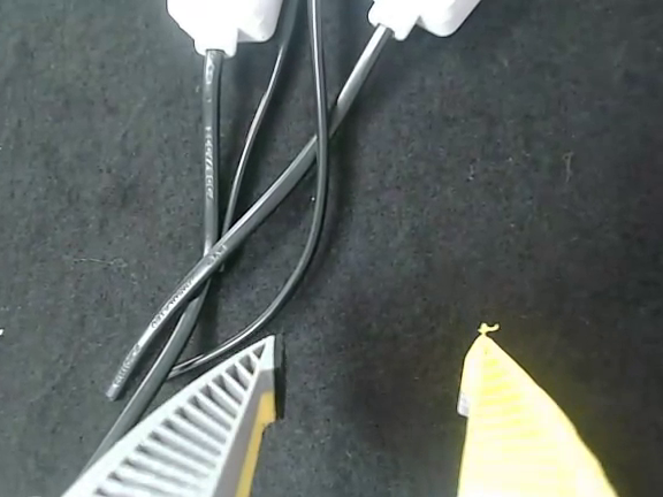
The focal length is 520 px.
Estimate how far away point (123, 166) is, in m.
0.168
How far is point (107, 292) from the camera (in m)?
0.165
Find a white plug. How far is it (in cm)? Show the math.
Position in the image: (219, 23)
Edge pixels: (182, 28), (275, 28)
Span in pixels = 275 - 182 = 93 px
True span ≈ 2.7 cm
Depth = focal length × true span / span in pixels = 520 × 2.7 / 93 = 15.1 cm
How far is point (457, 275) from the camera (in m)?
0.136
